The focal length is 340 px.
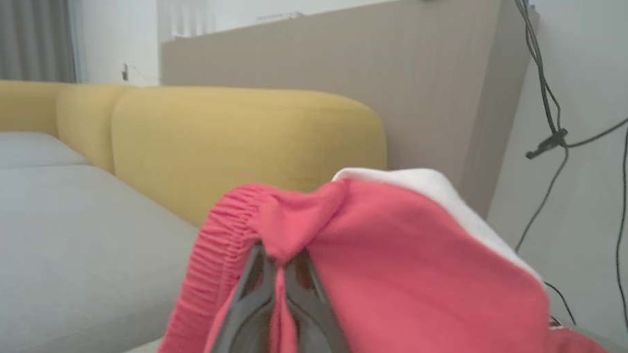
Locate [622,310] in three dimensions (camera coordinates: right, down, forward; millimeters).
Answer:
(664, 288, 734)

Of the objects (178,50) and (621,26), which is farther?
(178,50)

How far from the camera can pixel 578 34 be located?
2.632ft

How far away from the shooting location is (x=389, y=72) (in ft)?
2.740

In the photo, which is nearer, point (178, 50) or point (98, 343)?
point (98, 343)

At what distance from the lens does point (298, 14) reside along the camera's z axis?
136.3 centimetres

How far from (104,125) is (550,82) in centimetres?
153.7

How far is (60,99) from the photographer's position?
1994 millimetres

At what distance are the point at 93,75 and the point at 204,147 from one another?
7.306ft

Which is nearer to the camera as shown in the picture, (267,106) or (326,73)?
(267,106)

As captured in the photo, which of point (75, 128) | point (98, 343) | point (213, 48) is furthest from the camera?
point (75, 128)

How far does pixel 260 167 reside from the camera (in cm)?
68.3

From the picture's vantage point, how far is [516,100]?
0.862 metres

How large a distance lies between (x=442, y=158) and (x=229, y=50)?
889 millimetres

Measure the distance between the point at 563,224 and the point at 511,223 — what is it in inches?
4.27

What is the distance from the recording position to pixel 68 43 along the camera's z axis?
9.328 ft

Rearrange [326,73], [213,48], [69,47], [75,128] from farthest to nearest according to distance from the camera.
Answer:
[69,47]
[75,128]
[213,48]
[326,73]

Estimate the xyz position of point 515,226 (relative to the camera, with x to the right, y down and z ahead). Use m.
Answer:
(0.509, 0.128, 0.891)

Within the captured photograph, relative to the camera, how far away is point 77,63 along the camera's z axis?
8.963 feet

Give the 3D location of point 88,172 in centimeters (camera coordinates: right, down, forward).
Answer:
(-84.1, -2.2, 118.1)

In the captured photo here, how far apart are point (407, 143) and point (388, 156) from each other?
55mm

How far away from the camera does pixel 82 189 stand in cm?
92.4

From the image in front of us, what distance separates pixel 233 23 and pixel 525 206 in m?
1.435
